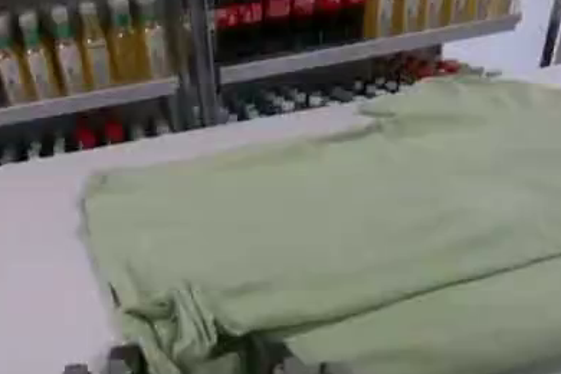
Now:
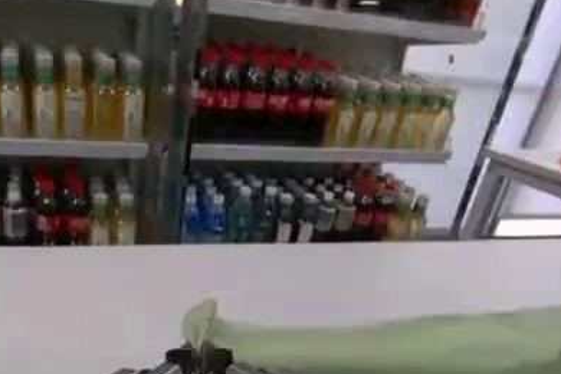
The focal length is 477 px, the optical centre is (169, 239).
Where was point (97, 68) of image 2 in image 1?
[112, 12]
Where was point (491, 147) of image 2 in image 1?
out of view
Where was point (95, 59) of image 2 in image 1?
[110, 4]
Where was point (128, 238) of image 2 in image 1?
hidden
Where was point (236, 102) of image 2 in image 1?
[259, 14]
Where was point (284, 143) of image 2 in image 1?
[320, 46]
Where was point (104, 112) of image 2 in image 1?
[127, 55]
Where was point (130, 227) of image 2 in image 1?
hidden
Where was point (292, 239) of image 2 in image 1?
hidden
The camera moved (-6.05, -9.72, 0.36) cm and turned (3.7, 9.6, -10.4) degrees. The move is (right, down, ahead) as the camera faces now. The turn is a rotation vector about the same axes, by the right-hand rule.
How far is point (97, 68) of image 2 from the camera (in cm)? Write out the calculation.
In image 1: (112, 12)
Lens distortion: small
Without the rotation = (112, 12) rotated by (-3.7, -9.6, 10.4) degrees = (72, 29)
Shift in y = 29 - 68 = -39 px
Pixels from centre = 29 - 239 = -210 px
Depth = (focal length × move down - pixels from centre × move ahead) / shift = (477 × (-9.72) - (-210) × 0.36) / (-39) = (-4636.44 - (-75.6)) / (-39) = -4560.84 / (-39) = 116.9 cm
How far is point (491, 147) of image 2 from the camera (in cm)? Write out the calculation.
In image 1: out of view, so can't triangulate
Estimated depth ≈ 137.7 cm
